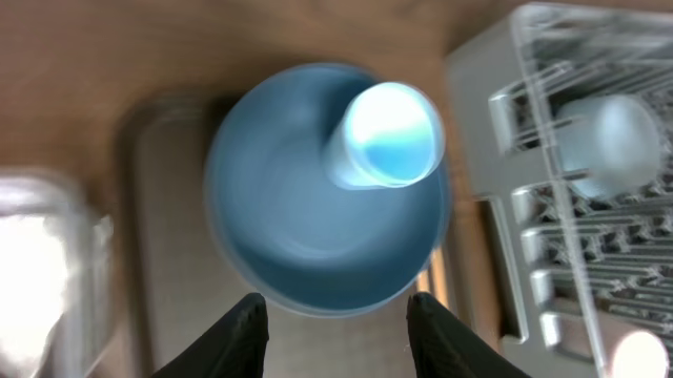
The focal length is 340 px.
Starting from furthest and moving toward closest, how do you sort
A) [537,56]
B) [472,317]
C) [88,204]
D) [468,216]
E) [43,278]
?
[537,56], [468,216], [472,317], [88,204], [43,278]

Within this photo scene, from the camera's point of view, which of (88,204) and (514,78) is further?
(514,78)

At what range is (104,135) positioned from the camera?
0.868 feet

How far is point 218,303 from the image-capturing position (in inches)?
10.79

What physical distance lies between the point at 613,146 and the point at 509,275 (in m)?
0.161

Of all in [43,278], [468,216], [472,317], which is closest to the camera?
[43,278]

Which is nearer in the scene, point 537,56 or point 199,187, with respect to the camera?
point 199,187

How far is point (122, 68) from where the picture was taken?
0.907ft

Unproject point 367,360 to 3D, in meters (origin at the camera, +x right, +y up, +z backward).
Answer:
(0.026, -0.156, -0.310)

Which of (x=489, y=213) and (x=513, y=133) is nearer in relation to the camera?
(x=513, y=133)

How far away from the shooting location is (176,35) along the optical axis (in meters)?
0.295

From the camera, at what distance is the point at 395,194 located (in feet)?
1.088

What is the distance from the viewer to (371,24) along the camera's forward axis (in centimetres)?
36.8

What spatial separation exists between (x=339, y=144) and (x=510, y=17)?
0.206m

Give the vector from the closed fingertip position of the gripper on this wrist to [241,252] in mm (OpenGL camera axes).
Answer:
(-72, -13, -158)

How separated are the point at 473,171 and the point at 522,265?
10.6 centimetres

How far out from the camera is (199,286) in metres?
0.271

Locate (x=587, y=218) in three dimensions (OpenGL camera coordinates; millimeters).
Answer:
(280, -33, -381)

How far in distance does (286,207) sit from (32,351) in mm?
193

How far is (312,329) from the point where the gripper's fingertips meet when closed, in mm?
221

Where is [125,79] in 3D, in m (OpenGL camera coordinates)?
(-0.174, 0.090, -0.276)

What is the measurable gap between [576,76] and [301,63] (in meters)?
0.297

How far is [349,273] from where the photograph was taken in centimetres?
30.4

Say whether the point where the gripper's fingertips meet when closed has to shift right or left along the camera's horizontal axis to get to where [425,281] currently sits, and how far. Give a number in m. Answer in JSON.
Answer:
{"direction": "right", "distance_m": 0.086}

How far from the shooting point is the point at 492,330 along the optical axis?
363 mm

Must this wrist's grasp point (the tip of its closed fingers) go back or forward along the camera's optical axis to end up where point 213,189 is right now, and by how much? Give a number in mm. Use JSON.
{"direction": "forward", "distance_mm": 150}

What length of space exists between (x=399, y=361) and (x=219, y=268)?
7.39 inches
